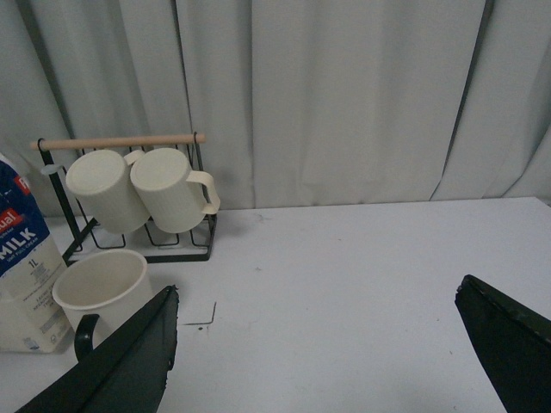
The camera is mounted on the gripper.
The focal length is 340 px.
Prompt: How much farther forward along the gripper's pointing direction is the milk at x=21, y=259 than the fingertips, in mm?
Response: About 172 millimetres, forward only.

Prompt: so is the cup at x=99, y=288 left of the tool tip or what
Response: yes

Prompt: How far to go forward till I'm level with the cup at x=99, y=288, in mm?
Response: It's 219 millimetres.

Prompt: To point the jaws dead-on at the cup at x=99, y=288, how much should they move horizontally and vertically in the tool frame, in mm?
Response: The in-plane displacement from the gripper axis to the cup at x=99, y=288 amounts to 213 millimetres left and 205 millimetres down.

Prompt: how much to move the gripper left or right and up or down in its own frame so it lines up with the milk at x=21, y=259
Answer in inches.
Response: It's 9.6 inches left and 5.0 inches down in the gripper's frame.

